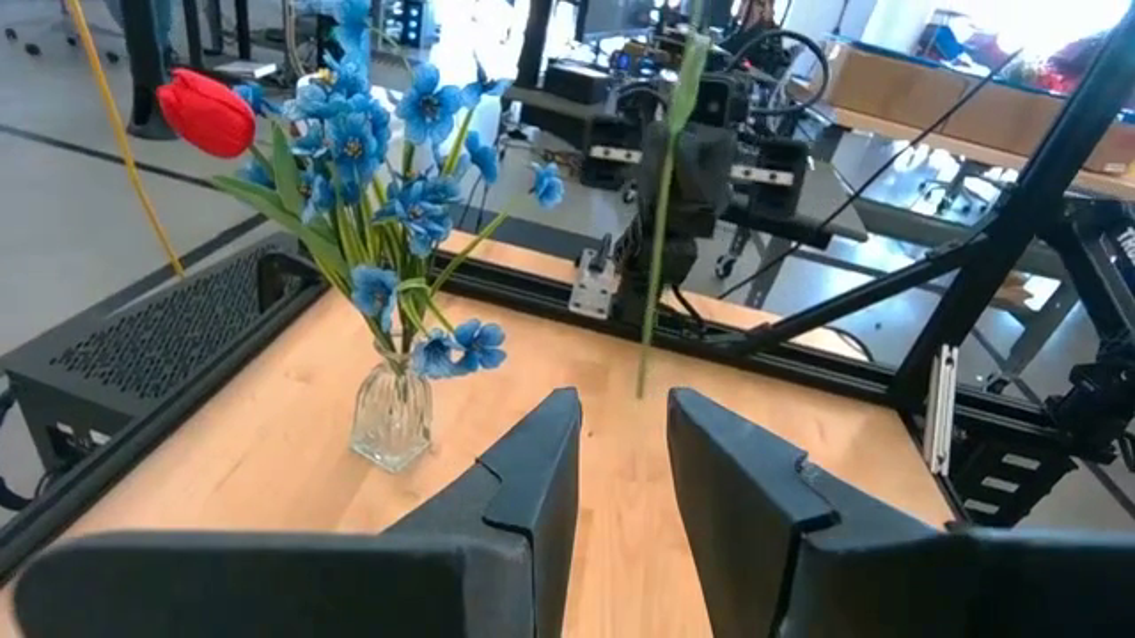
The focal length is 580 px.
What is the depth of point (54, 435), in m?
0.92
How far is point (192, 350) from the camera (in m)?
0.94
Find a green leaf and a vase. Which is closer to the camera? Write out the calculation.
Green leaf: pixel (286, 174), depth ≈ 32.9 cm
Vase: pixel (396, 397), depth ≈ 47.4 cm
Compare the depths: 32.9 < 47.4
Answer: green leaf
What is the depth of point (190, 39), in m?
4.02
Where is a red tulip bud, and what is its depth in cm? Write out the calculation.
Position in the image: (206, 112)
Edge pixels: (185, 139), (228, 87)
Size in pixels = √((228 - 185)² + (139 - 87)²) = 67 px
True size ≈ 3.5 cm
Distance = focal length · true size / size in pixels = 580 · 3.5 / 67 = 30.3 cm
